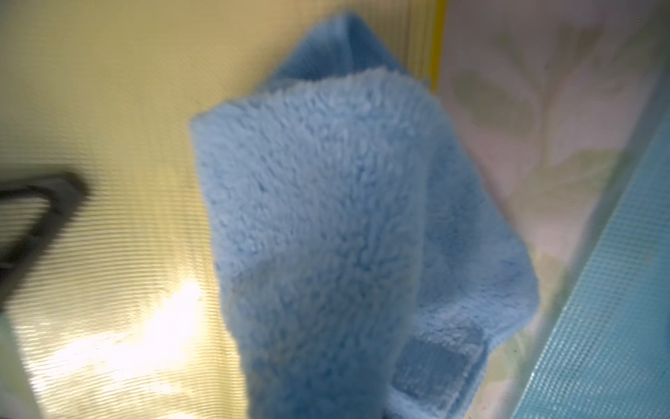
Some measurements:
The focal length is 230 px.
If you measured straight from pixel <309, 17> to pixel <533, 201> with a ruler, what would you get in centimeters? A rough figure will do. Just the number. 14
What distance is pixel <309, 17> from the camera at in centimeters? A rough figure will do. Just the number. 11
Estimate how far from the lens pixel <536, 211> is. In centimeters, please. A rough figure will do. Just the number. 12
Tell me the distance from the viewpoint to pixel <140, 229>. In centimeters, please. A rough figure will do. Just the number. 15
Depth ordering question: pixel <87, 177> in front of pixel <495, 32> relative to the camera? Nope.
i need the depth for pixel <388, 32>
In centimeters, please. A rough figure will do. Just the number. 11
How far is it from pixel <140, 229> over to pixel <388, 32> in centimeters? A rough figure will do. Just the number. 18
